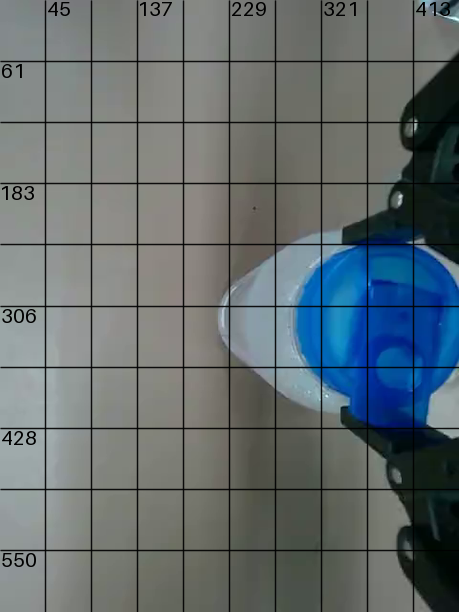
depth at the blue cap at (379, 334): 12.7 cm
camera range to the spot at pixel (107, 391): 35.2 cm
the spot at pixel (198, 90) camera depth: 36.9 cm
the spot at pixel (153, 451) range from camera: 36.7 cm
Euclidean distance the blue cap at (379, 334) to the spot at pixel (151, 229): 27.9 cm
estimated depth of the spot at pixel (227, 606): 39.6 cm
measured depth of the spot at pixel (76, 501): 34.6 cm
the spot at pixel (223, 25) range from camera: 37.4 cm
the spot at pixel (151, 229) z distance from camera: 36.0 cm
